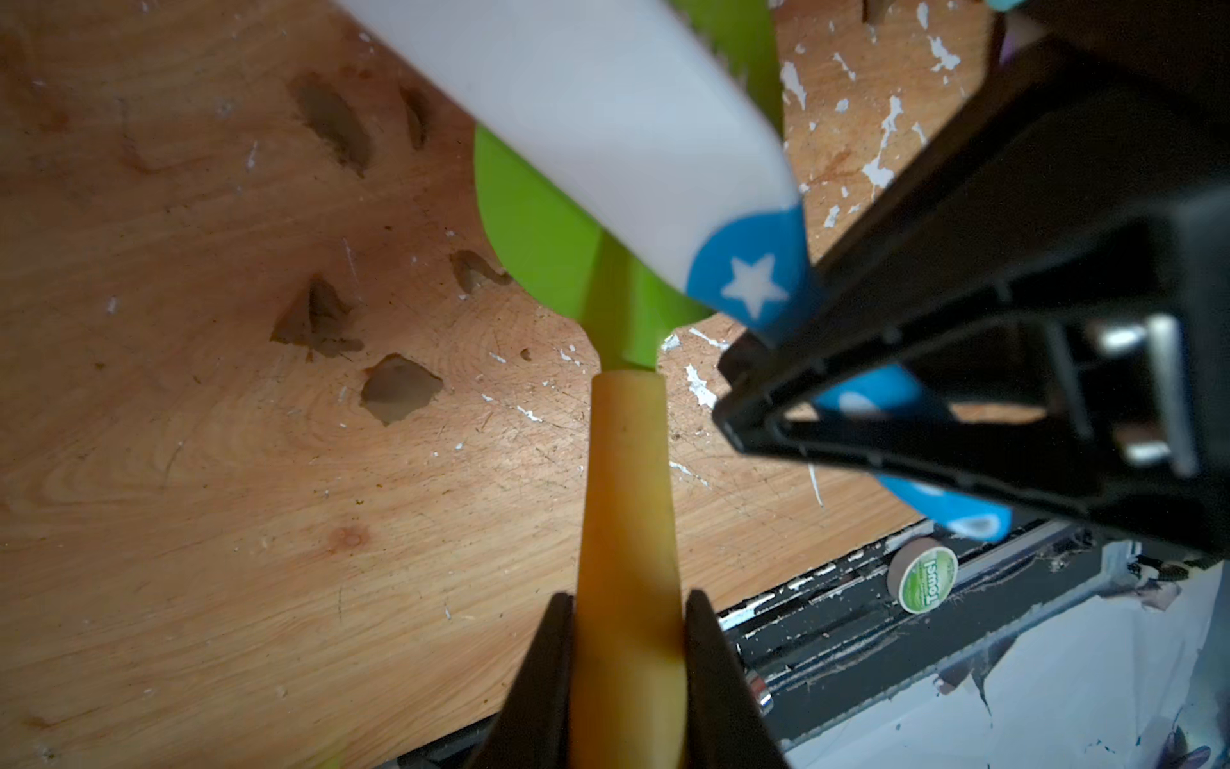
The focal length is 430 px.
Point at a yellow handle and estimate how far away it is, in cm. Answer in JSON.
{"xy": [630, 677], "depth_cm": 6.8}
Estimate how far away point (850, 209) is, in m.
0.203
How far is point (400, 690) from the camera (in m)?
0.206
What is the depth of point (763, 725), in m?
0.064
